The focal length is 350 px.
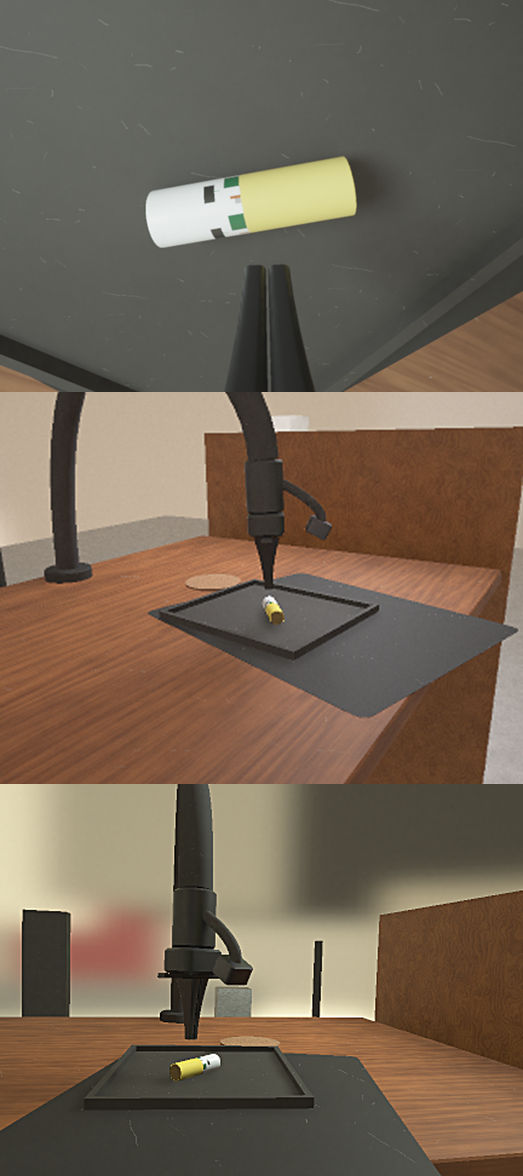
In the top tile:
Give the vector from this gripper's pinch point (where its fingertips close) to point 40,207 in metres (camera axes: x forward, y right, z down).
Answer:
(0.038, -0.088, -0.019)

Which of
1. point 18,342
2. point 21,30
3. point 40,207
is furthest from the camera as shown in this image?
point 18,342

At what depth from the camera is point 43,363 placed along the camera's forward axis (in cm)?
16.9

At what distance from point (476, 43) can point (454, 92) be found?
16 millimetres

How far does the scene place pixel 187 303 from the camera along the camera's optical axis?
16.1 cm

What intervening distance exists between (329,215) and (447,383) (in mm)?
150

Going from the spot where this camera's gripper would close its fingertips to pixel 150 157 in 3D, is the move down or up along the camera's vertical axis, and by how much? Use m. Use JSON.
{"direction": "up", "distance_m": 0.037}

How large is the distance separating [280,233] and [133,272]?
0.066m

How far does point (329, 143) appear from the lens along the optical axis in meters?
0.128

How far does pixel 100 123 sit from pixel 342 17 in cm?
8.8

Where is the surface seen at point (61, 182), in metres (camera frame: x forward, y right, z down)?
(0.132, -0.075, -0.005)

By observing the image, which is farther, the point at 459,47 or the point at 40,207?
the point at 40,207

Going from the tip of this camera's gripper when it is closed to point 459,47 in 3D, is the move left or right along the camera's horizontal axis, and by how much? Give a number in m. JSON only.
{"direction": "right", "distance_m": 0.063}

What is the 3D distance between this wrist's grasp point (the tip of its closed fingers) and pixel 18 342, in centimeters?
14.6

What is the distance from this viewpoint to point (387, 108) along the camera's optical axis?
0.402 ft

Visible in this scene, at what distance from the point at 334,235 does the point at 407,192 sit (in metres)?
0.033

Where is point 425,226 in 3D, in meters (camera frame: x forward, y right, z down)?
(0.145, 0.068, 0.013)

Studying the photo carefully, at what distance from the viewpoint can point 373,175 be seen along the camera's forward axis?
0.134m

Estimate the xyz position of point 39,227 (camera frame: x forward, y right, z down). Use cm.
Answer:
(14.1, -8.9, 1.3)

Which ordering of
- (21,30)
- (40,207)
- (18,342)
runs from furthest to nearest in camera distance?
1. (18,342)
2. (40,207)
3. (21,30)

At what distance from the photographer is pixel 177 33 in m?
0.110

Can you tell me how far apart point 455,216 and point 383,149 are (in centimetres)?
4.5

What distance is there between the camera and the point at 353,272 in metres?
0.155

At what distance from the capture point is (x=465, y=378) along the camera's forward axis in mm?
196

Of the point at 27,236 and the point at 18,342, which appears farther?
the point at 18,342

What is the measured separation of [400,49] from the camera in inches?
4.48
